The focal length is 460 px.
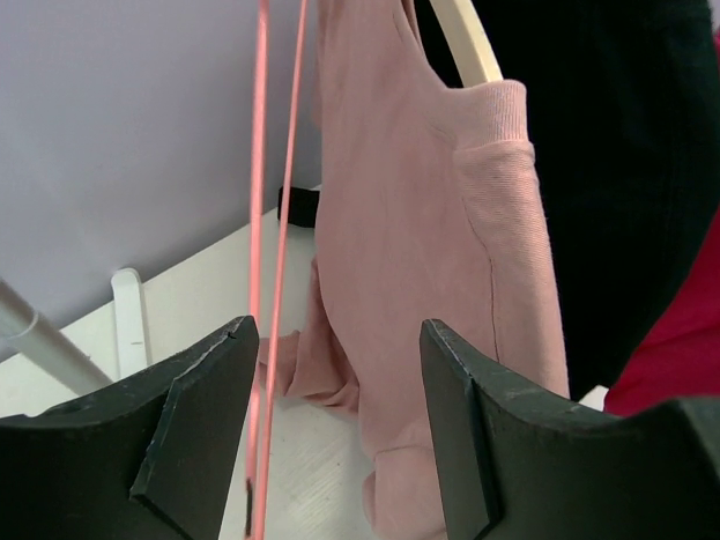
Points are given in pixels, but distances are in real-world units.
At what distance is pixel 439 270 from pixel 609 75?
0.333 feet

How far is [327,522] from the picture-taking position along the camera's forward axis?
43.4cm

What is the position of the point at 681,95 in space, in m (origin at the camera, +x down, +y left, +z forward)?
(-0.061, -0.112, 0.159)

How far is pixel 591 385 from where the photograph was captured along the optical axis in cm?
19.9

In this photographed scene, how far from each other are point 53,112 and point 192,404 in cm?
38.0

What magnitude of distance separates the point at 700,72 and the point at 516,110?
0.064 metres

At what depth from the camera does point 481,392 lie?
0.084 meters

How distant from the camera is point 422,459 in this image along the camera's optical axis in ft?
0.723

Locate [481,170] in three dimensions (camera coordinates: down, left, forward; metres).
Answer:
(-0.035, -0.043, 0.162)

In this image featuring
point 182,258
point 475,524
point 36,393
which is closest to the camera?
point 475,524

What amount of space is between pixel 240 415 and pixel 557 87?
17.8cm

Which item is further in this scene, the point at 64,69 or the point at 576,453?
the point at 64,69

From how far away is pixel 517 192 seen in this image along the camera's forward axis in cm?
15.1

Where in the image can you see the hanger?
(275, 227)

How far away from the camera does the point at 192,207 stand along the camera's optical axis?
0.546 metres

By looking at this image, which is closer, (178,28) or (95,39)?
(95,39)

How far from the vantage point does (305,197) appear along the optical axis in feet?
2.060

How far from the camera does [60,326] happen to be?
521 millimetres
